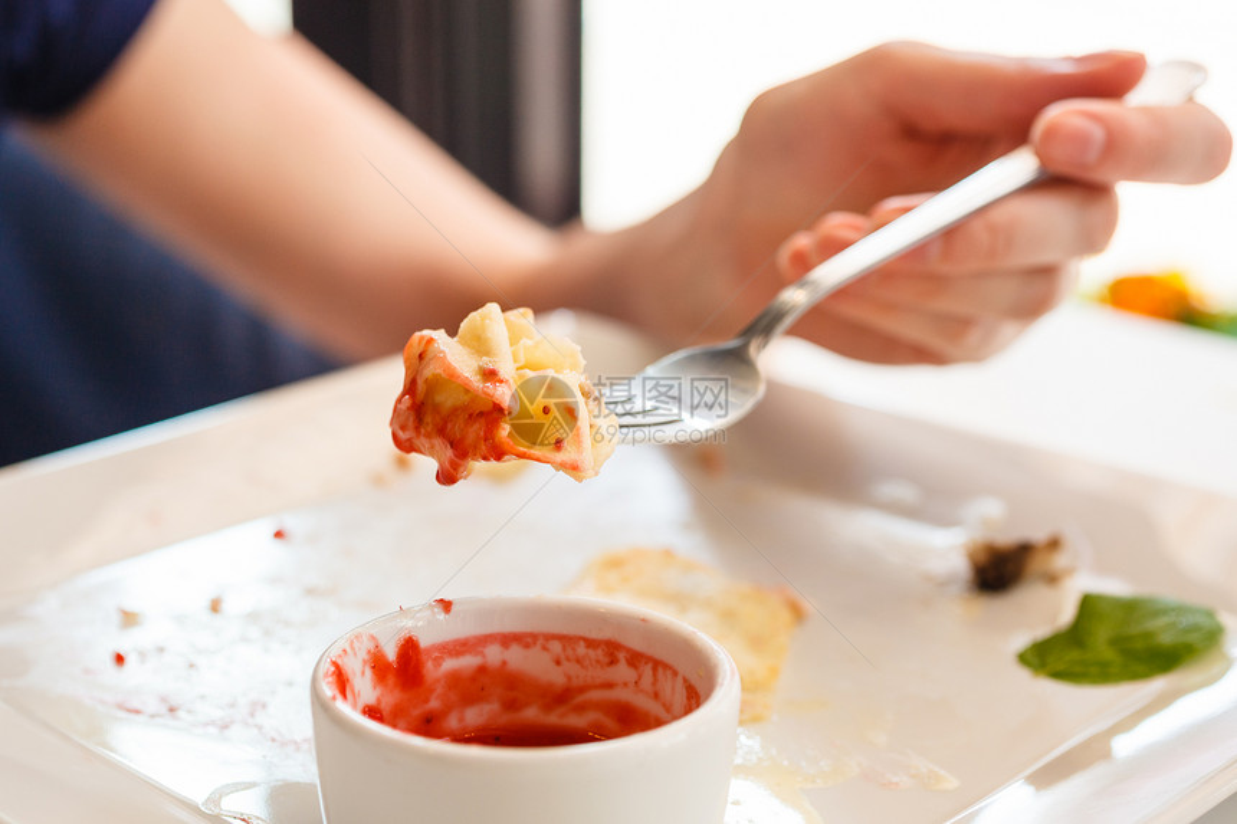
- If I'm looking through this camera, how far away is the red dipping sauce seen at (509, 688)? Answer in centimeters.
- 33.4 cm
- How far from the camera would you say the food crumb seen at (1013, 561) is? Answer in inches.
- 16.4 in
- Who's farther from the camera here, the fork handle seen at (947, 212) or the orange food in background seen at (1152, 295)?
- The orange food in background
